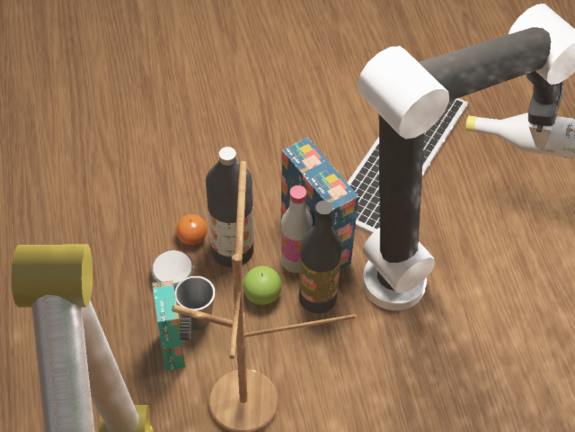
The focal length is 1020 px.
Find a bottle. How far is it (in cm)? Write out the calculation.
Position in the image: (320, 263)
Edge pixels: (300, 255), (339, 258)
Size in pixels = sqrt((339 - 300)^2 + (258 - 255)^2) = 39 px
True size ≈ 7.3 cm
Depth = focal length * true size / size in pixels = 1020 * 7.3 / 39 = 190.9 cm
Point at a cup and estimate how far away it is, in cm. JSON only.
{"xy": [196, 298], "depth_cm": 198.9}
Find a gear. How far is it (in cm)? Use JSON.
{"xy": [185, 329], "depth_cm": 165.6}
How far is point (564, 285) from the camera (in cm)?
205.5
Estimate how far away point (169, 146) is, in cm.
225.4
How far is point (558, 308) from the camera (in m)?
2.024
